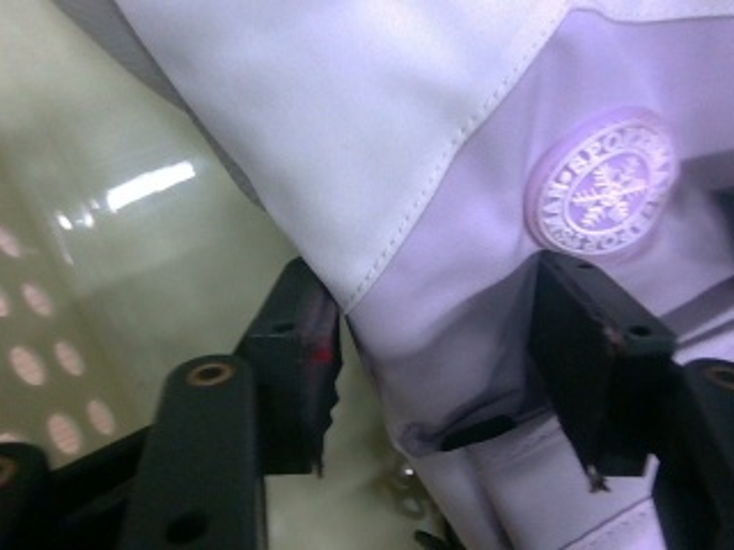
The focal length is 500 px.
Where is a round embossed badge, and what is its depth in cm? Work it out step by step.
Pixel: (604, 177)
Edge pixels: (528, 224), (673, 151)
Span in the image = √((673 - 528)² + (224 - 151)²) = 162 px
Actual span ≈ 2.8 cm
Distance from the camera = focal length · actual span / span in the image = 500 · 2.8 / 162 = 8.6 cm
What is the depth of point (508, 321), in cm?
8.5
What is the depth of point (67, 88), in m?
0.132
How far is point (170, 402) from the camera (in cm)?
5.6
